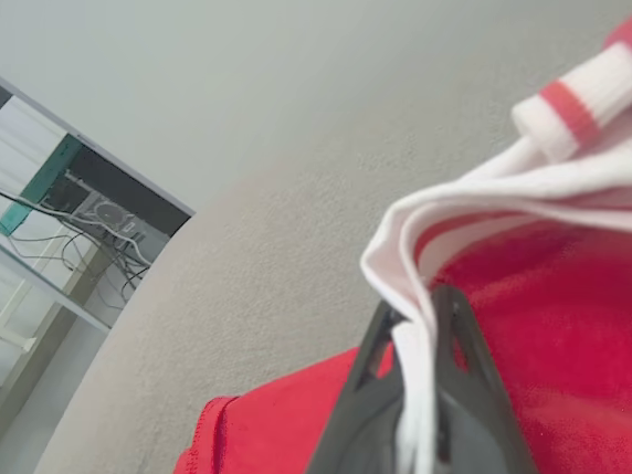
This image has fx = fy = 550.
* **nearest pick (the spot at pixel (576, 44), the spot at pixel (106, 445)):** the spot at pixel (576, 44)
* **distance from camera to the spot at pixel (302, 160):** 525 mm
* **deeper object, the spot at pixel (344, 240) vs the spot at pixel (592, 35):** the spot at pixel (344, 240)
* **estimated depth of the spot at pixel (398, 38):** 726 mm
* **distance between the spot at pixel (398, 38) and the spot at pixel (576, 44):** 468 mm
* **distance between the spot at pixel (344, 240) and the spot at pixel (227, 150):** 708 mm
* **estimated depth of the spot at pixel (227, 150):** 1012 mm
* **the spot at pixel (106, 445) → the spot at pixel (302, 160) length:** 282 mm
